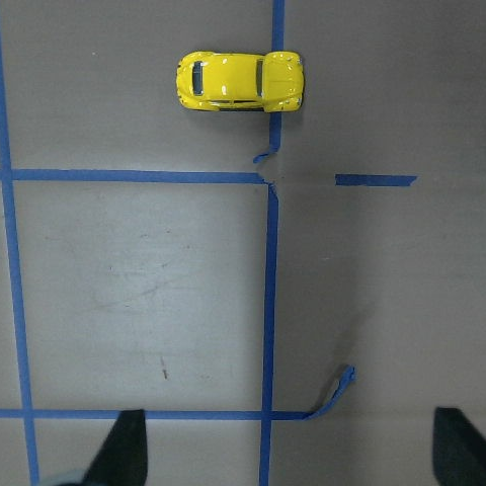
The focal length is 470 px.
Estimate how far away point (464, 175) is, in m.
0.43
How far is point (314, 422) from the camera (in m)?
0.48
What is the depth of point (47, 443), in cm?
48.2
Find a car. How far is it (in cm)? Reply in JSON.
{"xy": [216, 81], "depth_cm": 37.5}
